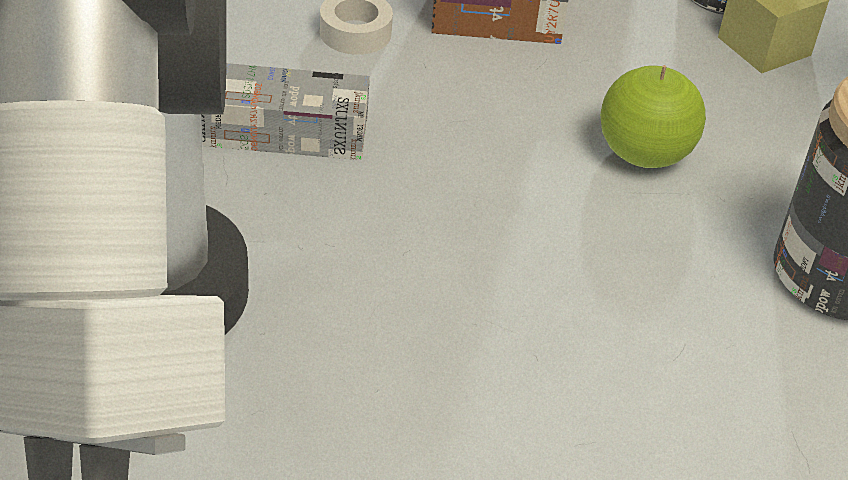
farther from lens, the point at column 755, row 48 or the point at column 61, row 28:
point at column 755, row 48
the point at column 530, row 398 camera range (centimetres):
79.4
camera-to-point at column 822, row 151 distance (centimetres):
80.0
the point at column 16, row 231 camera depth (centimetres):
49.3
